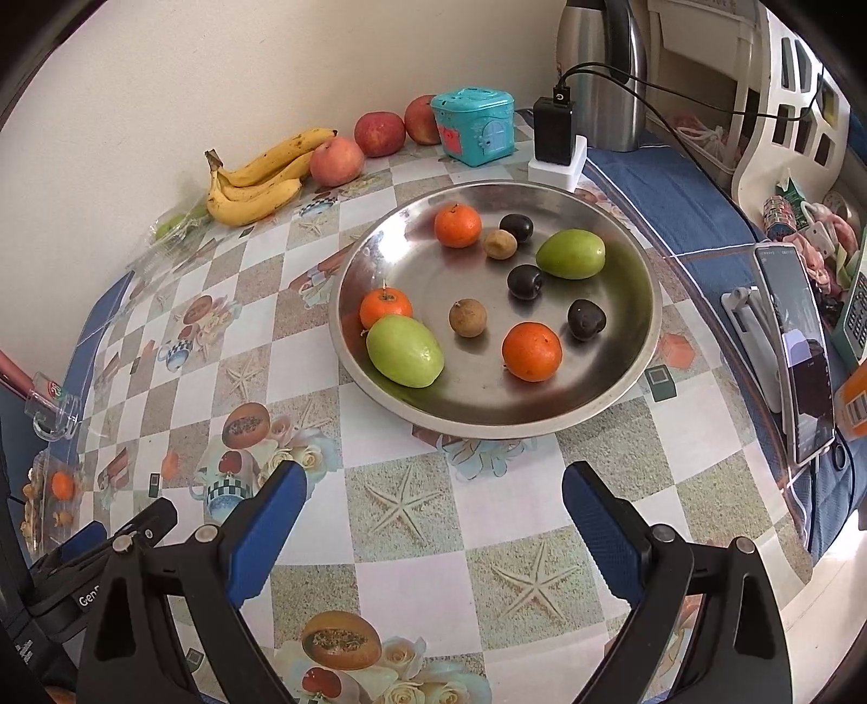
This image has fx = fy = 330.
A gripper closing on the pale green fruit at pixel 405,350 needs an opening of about 49 mm.
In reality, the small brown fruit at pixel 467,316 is 25 mm wide.
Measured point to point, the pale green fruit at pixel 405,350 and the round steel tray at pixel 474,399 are 53 mm apart.
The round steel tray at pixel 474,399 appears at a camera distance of 204 mm.
